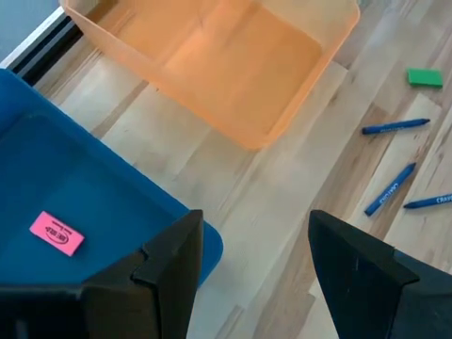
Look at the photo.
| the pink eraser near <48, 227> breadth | 0.8 in |
